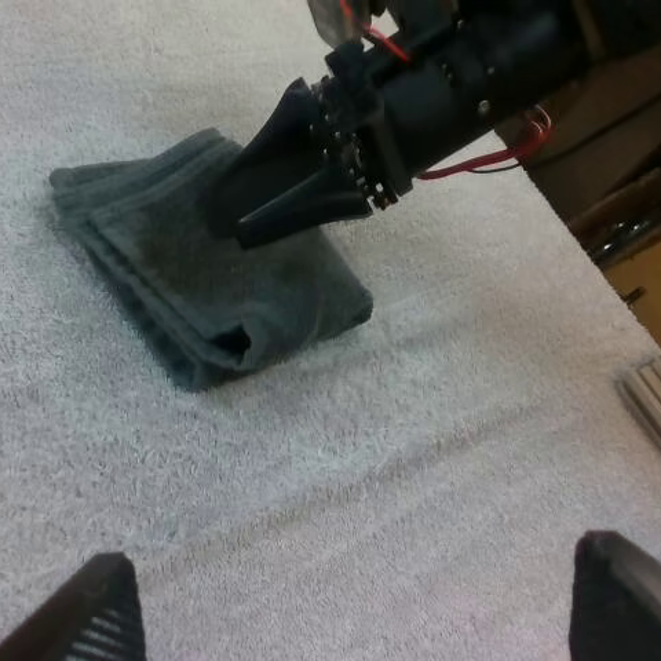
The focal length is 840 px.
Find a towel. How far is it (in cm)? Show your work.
Location: (221, 310)
Edges: (147, 160), (285, 357)
Size in pixels = sqrt((285 - 147)^2 + (357 - 160)^2) = 241 px
Physical size ≈ 12.5 cm
Depth = focal length * physical size / size in pixels = 840 * 12.5 / 241 = 43.6 cm
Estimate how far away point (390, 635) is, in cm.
36.5
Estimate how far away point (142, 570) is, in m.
0.328
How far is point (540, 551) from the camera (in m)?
0.429
